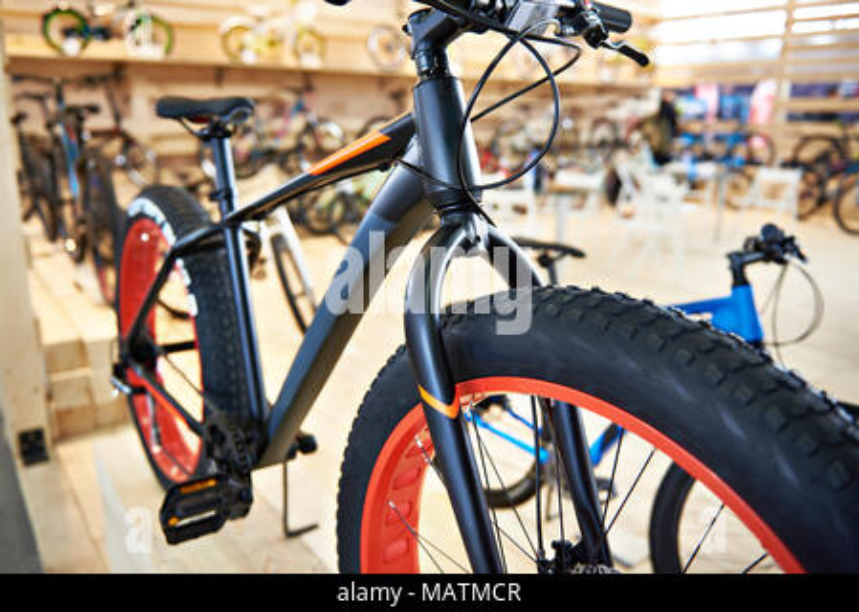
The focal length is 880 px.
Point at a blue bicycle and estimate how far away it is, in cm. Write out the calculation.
Pixel: (609, 438)
Opposite edges: (509, 507), (796, 243)
Span in pixels = sqrt((796 - 509)**2 + (507 - 243)**2) = 390 px
Physical span ~ 72.4 cm
Distance from the camera = focal length * physical span / span in pixels = 880 * 72.4 / 390 = 163.4 cm
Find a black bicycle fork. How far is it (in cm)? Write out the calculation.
Pixel: (425, 314)
Opposite edges: (414, 20), (502, 570)
Span in pixels = sqrt((502 - 414)**2 + (570 - 20)**2) = 557 px
Physical span ~ 62.7 cm
Distance from the camera = focal length * physical span / span in pixels = 880 * 62.7 / 557 = 99.1 cm
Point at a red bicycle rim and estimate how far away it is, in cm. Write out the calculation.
Pixel: (414, 465)
Opposite edges: (368, 488), (739, 496)
Span in pixels = sqrt((739 - 368)**2 + (496 - 488)**2) = 371 px
Physical span ~ 47.5 cm
Distance from the camera = focal length * physical span / span in pixels = 880 * 47.5 / 371 = 112.7 cm
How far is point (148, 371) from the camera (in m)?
1.750
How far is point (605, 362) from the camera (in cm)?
84.1
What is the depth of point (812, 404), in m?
0.765
